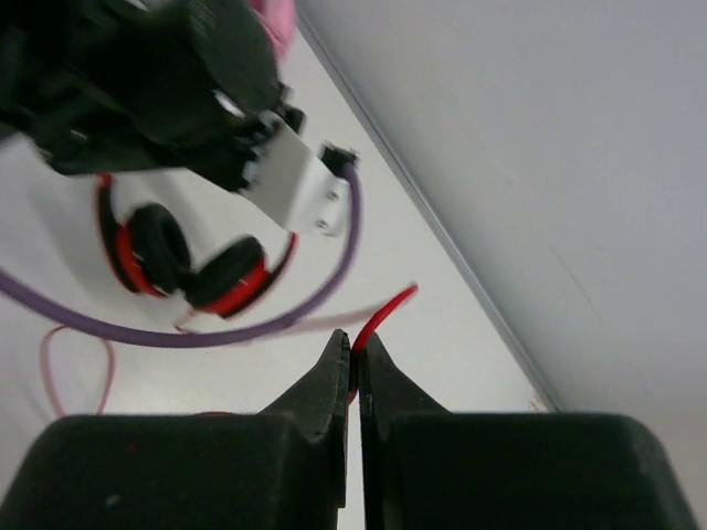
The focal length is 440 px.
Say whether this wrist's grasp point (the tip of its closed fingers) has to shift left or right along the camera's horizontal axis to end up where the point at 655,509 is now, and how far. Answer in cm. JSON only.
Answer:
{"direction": "right", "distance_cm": 2.2}

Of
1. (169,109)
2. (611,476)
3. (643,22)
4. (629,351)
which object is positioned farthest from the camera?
(629,351)

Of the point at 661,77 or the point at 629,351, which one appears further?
the point at 629,351

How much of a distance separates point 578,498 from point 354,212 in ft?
0.908

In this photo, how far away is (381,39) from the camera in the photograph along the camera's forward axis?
29.42 inches

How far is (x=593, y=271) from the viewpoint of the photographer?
0.723 metres

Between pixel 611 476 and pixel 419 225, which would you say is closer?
pixel 611 476

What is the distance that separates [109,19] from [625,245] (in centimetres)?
72.0

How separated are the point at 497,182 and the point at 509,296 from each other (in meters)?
0.233

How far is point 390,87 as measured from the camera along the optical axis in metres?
0.784

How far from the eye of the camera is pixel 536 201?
2.376 feet

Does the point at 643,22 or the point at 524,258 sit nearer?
the point at 643,22

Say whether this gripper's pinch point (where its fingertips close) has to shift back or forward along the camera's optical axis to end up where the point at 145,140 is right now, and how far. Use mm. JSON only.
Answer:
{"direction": "forward", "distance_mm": 55}

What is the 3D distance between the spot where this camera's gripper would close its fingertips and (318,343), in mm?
465

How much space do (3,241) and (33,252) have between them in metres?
0.027

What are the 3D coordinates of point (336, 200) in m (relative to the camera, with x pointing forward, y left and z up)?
(0.281, 0.014, 0.044)

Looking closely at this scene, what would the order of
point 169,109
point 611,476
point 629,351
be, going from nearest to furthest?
1. point 611,476
2. point 169,109
3. point 629,351

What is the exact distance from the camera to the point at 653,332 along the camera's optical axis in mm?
710

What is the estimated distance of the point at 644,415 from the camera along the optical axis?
2.544ft

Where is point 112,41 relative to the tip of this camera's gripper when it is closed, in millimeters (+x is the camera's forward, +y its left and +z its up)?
(20, 95, 112)

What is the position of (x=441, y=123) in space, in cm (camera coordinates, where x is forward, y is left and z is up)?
(75.8, -14.4, 25.4)

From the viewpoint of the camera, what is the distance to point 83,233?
0.476m

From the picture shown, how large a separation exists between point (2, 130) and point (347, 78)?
28.34 inches

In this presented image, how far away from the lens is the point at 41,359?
0.424 m

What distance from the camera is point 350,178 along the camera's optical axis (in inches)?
11.03

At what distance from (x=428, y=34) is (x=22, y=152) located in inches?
23.08

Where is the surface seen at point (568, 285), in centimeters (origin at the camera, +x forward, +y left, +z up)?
(76.3, -37.0, -3.1)
